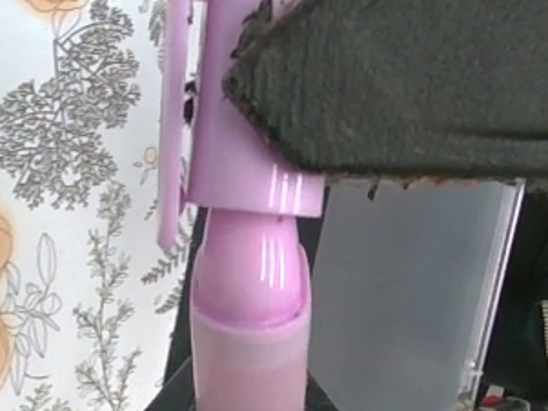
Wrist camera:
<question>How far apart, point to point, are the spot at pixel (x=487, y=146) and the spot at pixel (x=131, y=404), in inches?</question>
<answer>11.3 inches</answer>
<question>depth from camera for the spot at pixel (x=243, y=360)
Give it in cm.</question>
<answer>8.1 centimetres</answer>
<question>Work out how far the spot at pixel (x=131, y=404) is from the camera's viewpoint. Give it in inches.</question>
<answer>12.9 inches</answer>
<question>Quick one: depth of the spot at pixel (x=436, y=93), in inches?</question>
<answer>2.8 inches</answer>
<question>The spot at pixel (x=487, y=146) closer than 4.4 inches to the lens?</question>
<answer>yes</answer>
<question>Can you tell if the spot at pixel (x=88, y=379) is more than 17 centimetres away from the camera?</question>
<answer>yes</answer>
